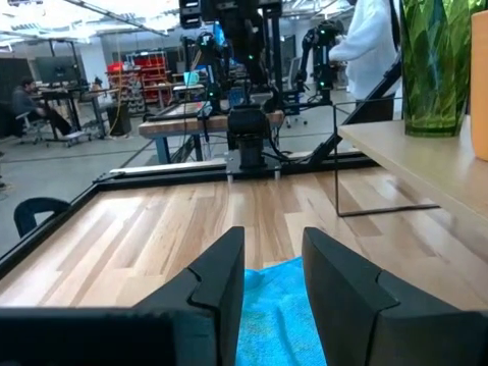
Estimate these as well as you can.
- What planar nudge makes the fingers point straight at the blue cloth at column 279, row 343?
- Right 17 millimeters / down 175 millimeters.
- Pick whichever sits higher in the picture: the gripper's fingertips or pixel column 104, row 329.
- The gripper's fingertips.
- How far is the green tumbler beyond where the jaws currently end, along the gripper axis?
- 295 millimeters.
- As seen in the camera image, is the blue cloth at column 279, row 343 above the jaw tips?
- No.
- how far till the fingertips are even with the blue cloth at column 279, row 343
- 131 millimeters.
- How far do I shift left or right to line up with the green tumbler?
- Right 189 millimeters.
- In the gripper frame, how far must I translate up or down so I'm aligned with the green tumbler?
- Up 102 millimeters.
